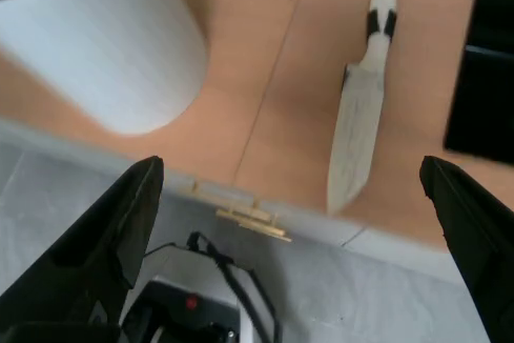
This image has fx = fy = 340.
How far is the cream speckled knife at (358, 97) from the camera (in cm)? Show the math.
True size ≈ 4.5 cm
Edges: (342, 95), (382, 102)
Apparent size = √((382 − 342)² + (102 − 95)²) = 41 px
Distance from the camera = focal length × true size / apparent size = 340 × 4.5 / 41 = 37.3 cm
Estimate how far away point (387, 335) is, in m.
1.054
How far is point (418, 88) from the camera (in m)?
0.395
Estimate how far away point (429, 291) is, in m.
1.060
